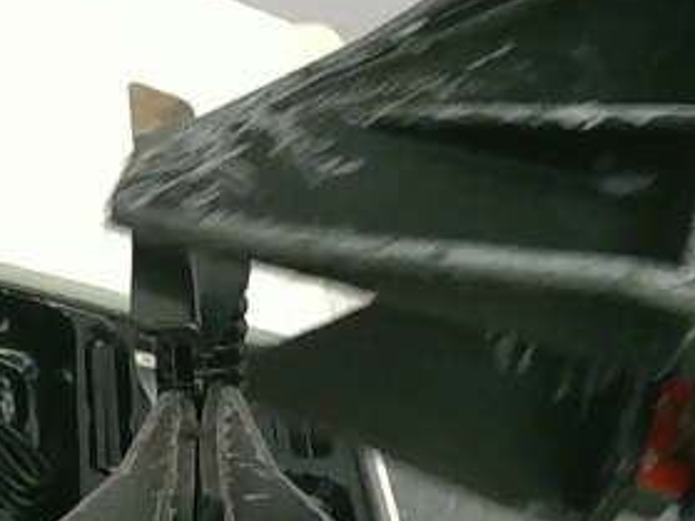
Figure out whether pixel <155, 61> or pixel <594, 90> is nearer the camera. Pixel <594, 90>
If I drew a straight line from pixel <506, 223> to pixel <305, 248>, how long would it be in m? ~0.026 m
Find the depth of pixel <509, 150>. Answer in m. ~0.130 m
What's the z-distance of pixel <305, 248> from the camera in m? ~0.129 m
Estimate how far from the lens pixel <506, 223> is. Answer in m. ~0.126 m
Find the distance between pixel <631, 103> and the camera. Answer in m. ~0.132 m
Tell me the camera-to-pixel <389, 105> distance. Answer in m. ~0.136 m
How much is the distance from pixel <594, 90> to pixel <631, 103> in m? ~0.005 m
